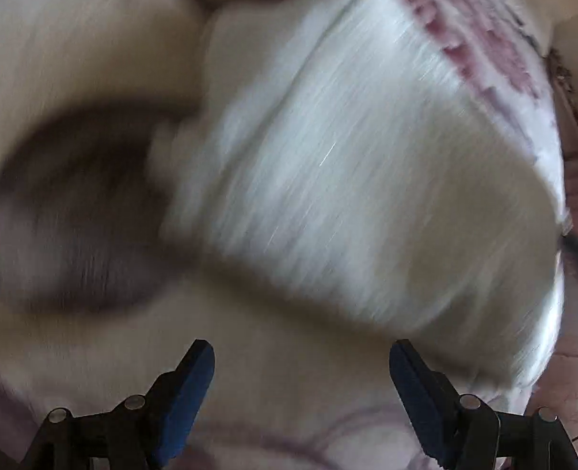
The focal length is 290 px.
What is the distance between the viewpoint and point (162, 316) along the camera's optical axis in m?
0.160

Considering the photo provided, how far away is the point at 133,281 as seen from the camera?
155mm

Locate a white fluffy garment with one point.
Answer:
(346, 188)

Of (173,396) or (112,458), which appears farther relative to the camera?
(173,396)

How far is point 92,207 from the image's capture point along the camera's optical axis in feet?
0.476

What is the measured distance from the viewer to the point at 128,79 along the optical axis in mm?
149

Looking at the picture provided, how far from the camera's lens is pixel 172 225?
0.526 feet

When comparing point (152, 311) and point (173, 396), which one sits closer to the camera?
point (173, 396)

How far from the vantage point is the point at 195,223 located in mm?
163

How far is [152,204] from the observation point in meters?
0.159

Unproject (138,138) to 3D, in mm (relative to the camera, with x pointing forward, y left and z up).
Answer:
(155, 92, 61)

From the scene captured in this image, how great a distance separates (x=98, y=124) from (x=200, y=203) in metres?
0.087

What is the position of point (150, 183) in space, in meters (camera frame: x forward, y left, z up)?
(0.159, 0.082, 0.032)

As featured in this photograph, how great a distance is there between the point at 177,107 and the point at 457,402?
0.199 m

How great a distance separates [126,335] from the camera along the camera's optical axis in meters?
0.149

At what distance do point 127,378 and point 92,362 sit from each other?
0.025 m

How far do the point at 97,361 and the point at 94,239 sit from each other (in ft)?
0.243

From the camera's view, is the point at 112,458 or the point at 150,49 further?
the point at 150,49
